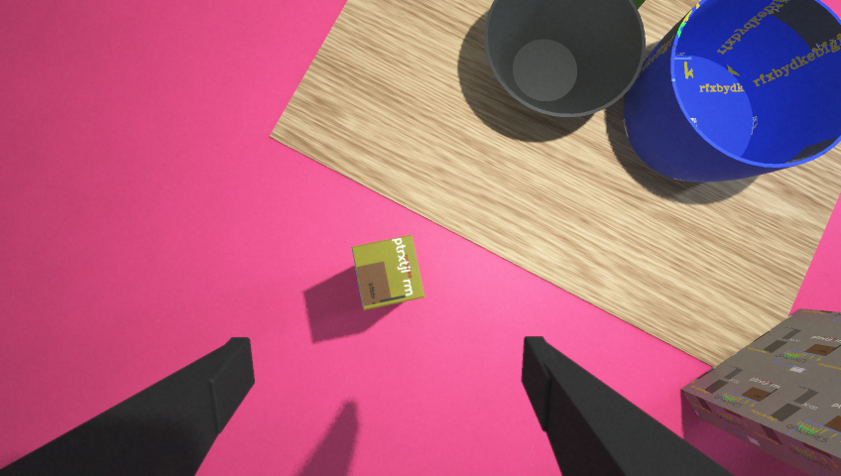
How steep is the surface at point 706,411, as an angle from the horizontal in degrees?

90

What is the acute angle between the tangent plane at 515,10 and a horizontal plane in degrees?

56

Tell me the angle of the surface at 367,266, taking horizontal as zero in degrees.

0

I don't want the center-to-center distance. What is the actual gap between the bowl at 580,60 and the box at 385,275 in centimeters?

13

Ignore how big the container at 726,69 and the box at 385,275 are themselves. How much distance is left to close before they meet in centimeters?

20

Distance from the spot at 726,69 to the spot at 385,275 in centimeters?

35

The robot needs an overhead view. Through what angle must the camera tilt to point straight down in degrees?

5

